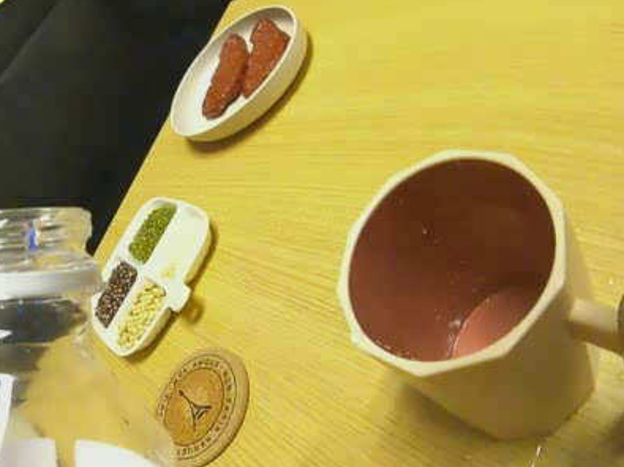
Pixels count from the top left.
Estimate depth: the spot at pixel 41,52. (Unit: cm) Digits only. 65.2
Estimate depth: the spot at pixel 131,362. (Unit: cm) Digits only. 44.0
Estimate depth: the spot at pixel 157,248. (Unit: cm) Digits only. 49.2
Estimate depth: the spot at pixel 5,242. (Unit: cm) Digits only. 8.4
